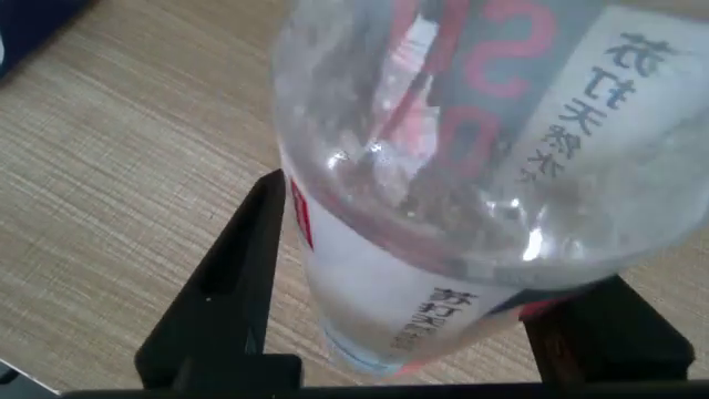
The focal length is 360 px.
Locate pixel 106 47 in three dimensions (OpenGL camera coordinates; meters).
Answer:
(-0.141, 0.087, -0.204)

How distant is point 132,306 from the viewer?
0.160 metres

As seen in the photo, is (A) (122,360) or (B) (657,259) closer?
(A) (122,360)

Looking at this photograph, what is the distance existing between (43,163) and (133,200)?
48 mm

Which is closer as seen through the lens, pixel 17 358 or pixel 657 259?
pixel 17 358

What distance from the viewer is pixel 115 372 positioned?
0.492 ft

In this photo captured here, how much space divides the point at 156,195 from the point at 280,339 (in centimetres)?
9.4

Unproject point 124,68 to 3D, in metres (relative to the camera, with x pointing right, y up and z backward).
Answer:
(-0.129, 0.074, -0.201)

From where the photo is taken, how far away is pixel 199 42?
214mm

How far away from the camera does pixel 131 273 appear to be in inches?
6.51

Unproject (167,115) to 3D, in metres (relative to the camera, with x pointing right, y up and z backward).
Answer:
(-0.101, 0.045, -0.194)

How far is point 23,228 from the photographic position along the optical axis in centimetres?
16.4

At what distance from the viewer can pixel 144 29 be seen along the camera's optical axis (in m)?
0.212

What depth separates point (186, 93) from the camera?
0.201 m

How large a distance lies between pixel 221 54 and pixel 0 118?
11.4 centimetres

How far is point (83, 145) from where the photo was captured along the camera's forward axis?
18.2cm

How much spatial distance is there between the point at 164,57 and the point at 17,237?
0.118 metres

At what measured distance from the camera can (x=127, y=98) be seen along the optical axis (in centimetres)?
19.5

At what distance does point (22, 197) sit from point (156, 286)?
0.254ft

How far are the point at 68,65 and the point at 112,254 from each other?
11.3 cm
